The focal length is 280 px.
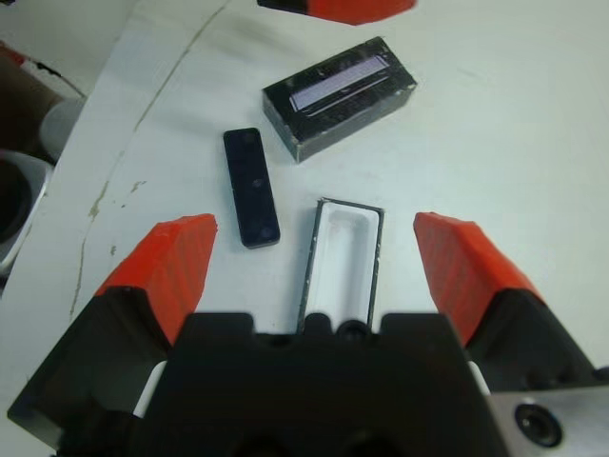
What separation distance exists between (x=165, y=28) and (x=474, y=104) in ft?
0.911

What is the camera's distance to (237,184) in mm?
201

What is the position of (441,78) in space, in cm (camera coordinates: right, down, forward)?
(11.5, -15.1, 25.5)

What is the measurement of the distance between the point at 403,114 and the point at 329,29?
0.103 m

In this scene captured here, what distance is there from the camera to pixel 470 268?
0.275ft

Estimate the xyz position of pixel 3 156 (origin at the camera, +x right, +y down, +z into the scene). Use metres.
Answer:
(-0.324, -0.093, 0.285)

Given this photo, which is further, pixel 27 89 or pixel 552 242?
pixel 27 89

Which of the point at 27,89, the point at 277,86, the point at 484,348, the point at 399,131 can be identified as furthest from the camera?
the point at 27,89

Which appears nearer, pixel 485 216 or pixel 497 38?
pixel 485 216

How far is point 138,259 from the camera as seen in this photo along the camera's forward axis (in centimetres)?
7.9

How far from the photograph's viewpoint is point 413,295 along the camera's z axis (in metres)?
0.216

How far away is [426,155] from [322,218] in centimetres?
11.4

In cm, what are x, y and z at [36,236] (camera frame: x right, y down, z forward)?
(-19.6, -0.6, 19.7)

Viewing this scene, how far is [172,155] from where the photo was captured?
0.218 meters

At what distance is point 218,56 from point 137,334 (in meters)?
0.247

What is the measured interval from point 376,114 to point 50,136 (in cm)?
34.4

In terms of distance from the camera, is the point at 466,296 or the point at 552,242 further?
the point at 552,242

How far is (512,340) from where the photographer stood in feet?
0.235

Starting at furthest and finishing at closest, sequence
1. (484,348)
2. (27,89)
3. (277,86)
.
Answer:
(27,89) > (277,86) > (484,348)

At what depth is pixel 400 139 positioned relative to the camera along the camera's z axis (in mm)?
240

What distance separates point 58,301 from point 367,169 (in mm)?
243

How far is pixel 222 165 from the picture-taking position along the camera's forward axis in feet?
0.722

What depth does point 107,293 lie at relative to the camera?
68 millimetres
